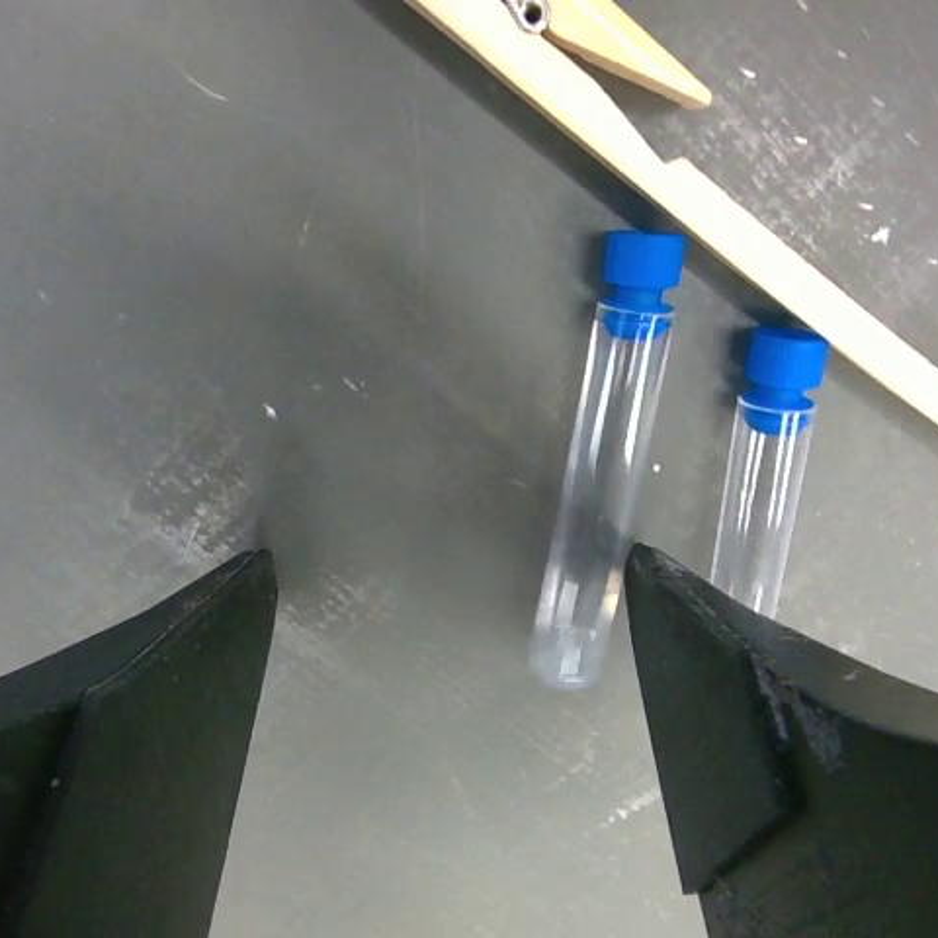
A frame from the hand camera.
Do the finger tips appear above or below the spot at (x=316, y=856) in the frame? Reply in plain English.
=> In the frame, the finger tips are above the spot at (x=316, y=856).
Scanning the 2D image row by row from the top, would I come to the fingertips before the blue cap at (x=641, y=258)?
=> No.
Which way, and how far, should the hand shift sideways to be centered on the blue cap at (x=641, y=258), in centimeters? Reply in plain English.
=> Roughly 3.1 cm to the right for the blue cap at (x=641, y=258).
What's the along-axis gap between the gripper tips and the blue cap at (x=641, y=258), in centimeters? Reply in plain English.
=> Still 2.4 cm.
